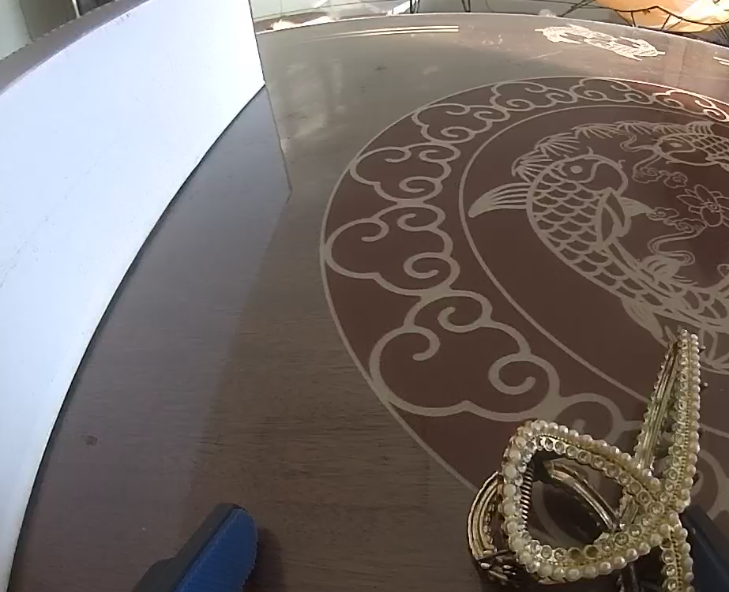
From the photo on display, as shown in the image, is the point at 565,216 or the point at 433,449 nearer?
the point at 433,449

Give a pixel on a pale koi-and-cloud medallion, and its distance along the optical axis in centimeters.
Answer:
[626, 266], 15.8 centimeters

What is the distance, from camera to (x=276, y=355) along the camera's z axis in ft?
0.499

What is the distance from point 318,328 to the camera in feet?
0.515

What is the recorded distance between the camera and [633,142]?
0.222 metres

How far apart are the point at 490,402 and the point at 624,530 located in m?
0.054

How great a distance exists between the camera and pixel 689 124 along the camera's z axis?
9.36 inches

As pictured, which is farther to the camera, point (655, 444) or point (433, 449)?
point (433, 449)

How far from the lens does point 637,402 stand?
12.0 cm

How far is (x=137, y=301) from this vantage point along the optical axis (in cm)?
18.4

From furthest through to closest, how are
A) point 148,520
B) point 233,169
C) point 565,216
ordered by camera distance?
1. point 233,169
2. point 565,216
3. point 148,520

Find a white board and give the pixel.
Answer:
(34, 234)

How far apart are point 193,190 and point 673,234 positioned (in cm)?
22.3

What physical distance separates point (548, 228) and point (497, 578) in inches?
5.11

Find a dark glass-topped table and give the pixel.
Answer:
[326,376]

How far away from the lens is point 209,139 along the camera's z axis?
26.4 cm

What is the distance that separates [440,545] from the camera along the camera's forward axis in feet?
0.339

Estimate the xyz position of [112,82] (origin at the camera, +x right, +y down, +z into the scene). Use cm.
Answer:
(-10.9, -9.2, 17.2)

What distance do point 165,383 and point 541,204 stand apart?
157mm

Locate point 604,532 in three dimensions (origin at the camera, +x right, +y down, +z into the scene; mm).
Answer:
(55, 54, 93)
